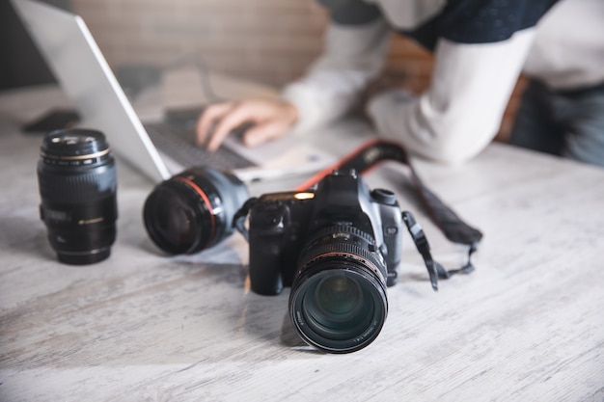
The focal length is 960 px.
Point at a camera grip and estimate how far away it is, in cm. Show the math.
Position in the image: (266, 249)
Edge pixels: (265, 294), (266, 205)
Size in the image = sqrt((266 - 265)**2 + (294 - 205)**2) = 89 px
True size ~ 8.7 cm
Distance = focal length * true size / size in the image = 960 * 8.7 / 89 = 93.8 cm
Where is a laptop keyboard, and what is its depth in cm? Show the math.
Position in the image: (191, 151)
Edge pixels: (145, 128), (254, 165)
Size in the image = sqrt((254 - 145)**2 + (165 - 128)**2) = 115 px
True size ~ 15.6 cm
Distance = focal length * true size / size in the image = 960 * 15.6 / 115 = 130.2 cm
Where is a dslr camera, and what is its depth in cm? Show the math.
Position in the image: (329, 257)
Edge pixels: (314, 190), (348, 350)
Size in the image = sqrt((348 - 314)**2 + (350 - 190)**2) = 164 px
True size ~ 15.3 cm
Distance = focal length * true size / size in the image = 960 * 15.3 / 164 = 89.6 cm
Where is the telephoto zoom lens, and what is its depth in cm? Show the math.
Position in the image: (78, 195)
Edge pixels: (72, 129), (84, 263)
Size in the image = sqrt((84 - 72)**2 + (263 - 129)**2) = 135 px
True size ~ 13.6 cm
Distance = focal length * true size / size in the image = 960 * 13.6 / 135 = 96.7 cm
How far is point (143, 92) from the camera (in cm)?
156.0
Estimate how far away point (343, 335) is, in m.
0.867
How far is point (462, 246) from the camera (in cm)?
107.4
